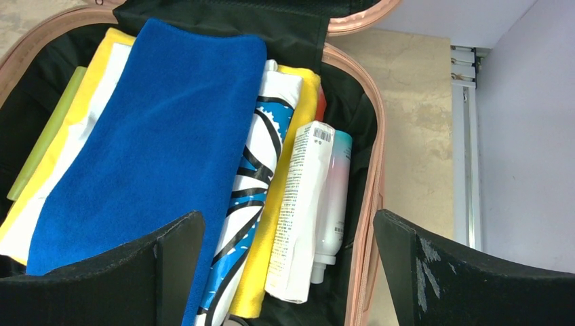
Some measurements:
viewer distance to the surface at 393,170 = 39.7 centimetres
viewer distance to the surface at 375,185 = 27.4 centimetres
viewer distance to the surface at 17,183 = 32.0 centimetres
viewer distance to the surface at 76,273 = 6.7 centimetres
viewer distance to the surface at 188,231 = 12.4 centimetres
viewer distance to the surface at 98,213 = 25.3 centimetres
